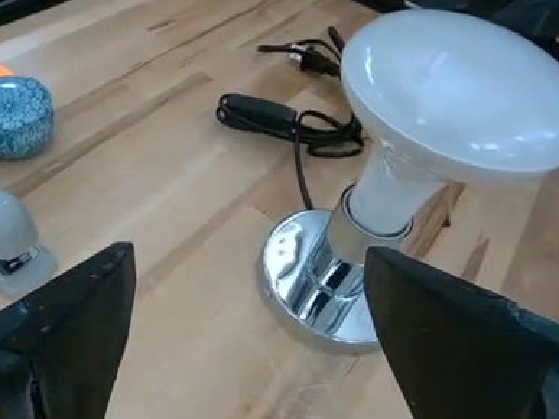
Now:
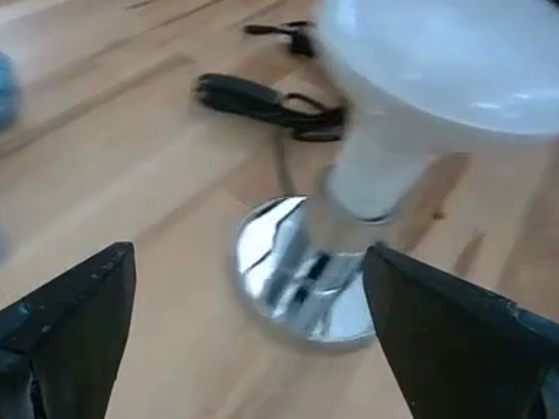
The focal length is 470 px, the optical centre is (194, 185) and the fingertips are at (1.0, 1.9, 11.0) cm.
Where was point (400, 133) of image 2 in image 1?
[412, 163]
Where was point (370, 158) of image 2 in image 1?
[385, 182]
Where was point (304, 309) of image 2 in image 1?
[325, 313]
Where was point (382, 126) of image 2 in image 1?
[395, 156]
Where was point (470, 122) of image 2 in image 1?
[475, 162]
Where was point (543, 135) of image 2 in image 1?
[538, 171]
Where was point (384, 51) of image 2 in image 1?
[399, 98]
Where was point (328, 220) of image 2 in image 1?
[348, 234]
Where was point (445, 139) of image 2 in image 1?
[453, 172]
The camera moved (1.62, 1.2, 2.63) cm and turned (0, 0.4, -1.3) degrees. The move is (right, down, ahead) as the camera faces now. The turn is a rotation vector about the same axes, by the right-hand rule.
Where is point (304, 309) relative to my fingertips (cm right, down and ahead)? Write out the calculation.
In image 1: (325, 313)
Lens distortion: small, but the parallax is too slight for a reliable depth
Depth by eye ~ 25.5 cm
Right of the camera = (x - centre x) * depth / focal length = (304 - 194) * 25.5 / 470 = 6.0 cm
Down from the camera = (y - centre y) * depth / focal length = (309 - 185) * 25.5 / 470 = 6.7 cm
From the fingertips = (right, down, depth) - fingertips = (6.0, 6.7, 25.5) - (1.0, 1.9, 11.0) = (5.0, 4.8, 14.5) cm
Would the fingertips close on that exact spot? no
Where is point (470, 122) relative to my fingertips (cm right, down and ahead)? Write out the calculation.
In image 1: (475, 162)
Lens distortion: small
Without the rotation = (475, 162) rotated by (0, -0.4, 1.3) degrees = (471, 168)
Disparity in y = 168 - 122 = 46 px
Pixels from centre = 168 - 185 = -17 px
Depth = (focal length * move down - pixels from centre * move ahead) / disparity = (470 * 1.2 - (-17) * 2.63) / 46 = (564 - (-44.71)) / 46 = 608.71 / 46 = 13.2 cm
Right of the camera = (x - centre x) * depth / focal length = (470 - 194) * 13.2 / 470 = 7.8 cm
Down from the camera = (y - centre y) * depth / focal length = (122 - 185) * 13.2 / 470 = -1.8 cm
From the fingertips = (right, down, depth) - fingertips = (7.8, -1.8, 13.2) - (1.0, 1.9, 11.0) = (6.8, -3.7, 2.2) cm
Would the fingertips close on that exact spot? no
